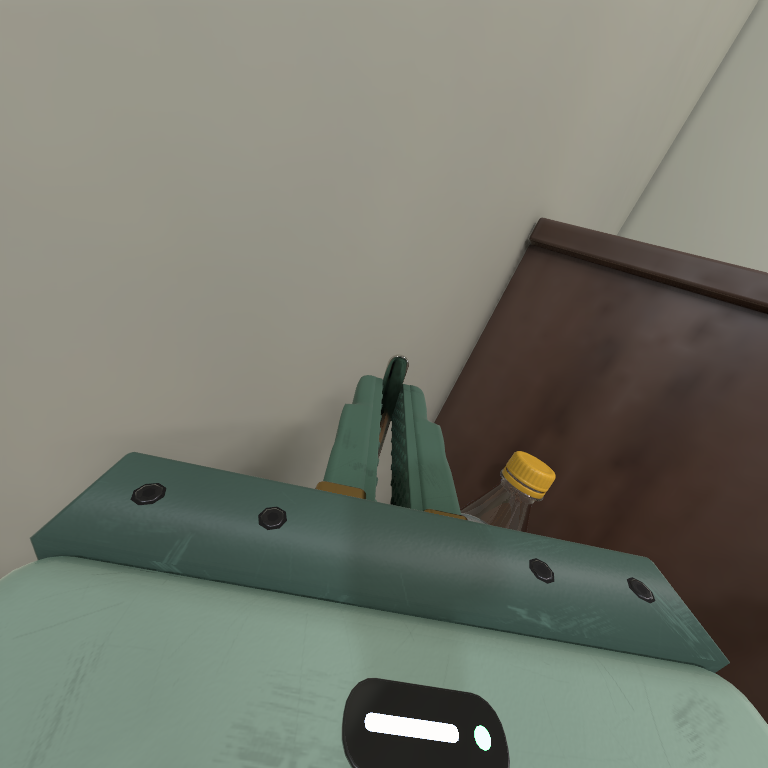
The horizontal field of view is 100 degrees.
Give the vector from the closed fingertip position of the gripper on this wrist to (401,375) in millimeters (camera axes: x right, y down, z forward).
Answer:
(6, -11, -8)

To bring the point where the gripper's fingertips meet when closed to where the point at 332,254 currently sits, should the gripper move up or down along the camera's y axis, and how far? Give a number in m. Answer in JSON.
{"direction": "up", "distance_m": 0.067}

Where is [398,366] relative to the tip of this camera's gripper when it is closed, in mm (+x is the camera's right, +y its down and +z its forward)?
(5, -15, -10)

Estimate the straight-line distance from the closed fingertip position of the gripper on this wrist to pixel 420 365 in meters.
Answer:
0.13

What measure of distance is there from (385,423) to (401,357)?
0.03 metres

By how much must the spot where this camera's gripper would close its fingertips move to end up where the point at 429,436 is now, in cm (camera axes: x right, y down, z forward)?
(1.4, 1.2, -3.9)

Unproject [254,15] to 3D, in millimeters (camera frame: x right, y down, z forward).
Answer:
(-36, -101, 88)

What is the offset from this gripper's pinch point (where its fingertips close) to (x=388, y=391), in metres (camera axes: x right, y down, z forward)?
(0.000, -0.003, -0.004)

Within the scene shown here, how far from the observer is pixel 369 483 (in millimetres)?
87

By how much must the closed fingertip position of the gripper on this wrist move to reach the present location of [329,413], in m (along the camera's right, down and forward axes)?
(-0.037, 0.012, 0.057)

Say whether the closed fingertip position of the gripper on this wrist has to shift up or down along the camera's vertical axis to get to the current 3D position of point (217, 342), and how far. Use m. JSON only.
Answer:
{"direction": "up", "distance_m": 0.023}

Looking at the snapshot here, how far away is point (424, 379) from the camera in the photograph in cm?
29.5

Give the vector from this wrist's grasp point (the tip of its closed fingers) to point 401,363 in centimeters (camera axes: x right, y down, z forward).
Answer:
(0.6, -1.6, -1.1)

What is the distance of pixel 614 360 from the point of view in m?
0.28

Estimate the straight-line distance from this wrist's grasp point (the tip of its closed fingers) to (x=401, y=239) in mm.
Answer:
91

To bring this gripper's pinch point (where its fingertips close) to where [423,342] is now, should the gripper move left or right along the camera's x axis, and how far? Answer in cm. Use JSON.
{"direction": "right", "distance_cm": 3.0}

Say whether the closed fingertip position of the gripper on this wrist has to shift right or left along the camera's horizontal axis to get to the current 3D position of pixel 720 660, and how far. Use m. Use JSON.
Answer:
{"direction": "right", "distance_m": 0.054}

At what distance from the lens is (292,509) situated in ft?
0.19
